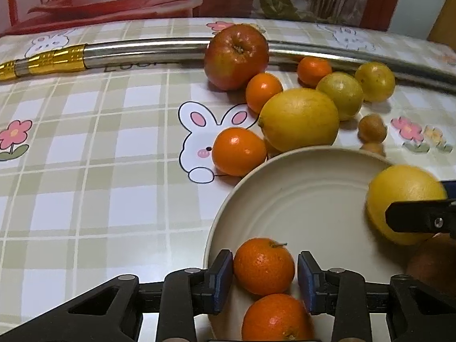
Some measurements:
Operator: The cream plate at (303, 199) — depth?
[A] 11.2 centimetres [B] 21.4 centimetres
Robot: B
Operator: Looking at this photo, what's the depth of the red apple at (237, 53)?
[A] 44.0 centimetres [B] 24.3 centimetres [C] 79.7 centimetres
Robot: B
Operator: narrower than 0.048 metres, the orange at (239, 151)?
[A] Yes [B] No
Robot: A
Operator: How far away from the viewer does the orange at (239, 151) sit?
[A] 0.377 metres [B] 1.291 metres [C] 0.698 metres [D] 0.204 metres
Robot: D
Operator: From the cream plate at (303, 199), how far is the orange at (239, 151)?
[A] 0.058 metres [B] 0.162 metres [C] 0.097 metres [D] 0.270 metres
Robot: A
